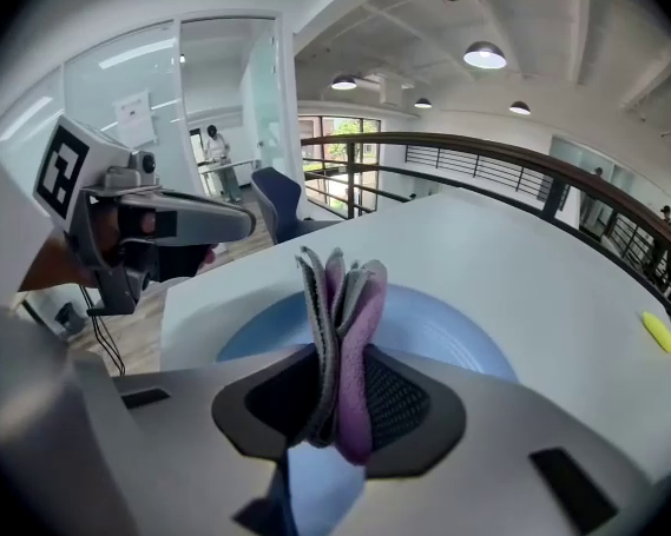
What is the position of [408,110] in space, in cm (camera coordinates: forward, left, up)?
(491.8, -266.2, 588.2)

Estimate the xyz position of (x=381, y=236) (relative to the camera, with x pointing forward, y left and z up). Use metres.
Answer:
(0.340, -0.090, 0.063)

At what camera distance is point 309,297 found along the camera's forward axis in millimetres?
107

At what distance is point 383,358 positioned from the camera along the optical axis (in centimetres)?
8.1

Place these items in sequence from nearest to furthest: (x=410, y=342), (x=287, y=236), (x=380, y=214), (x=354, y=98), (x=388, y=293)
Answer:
(x=410, y=342) → (x=388, y=293) → (x=380, y=214) → (x=287, y=236) → (x=354, y=98)

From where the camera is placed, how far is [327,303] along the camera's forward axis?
105 millimetres

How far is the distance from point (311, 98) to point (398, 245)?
552.9 cm

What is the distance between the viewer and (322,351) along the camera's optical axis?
0.300 feet

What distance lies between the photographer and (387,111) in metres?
4.588

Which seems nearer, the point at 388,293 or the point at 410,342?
the point at 410,342

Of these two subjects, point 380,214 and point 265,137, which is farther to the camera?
point 265,137

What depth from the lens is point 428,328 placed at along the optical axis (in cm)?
16.2

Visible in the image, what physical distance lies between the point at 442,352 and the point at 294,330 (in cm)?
14.4

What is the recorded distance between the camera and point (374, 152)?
245.95 inches

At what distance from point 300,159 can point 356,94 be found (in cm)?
432.5

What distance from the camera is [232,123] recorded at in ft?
10.962

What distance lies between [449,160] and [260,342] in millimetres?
8007

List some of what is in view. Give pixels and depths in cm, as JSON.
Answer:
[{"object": "cloth", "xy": [344, 295], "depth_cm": 10.5}, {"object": "plate", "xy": [451, 326], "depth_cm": 15.0}]
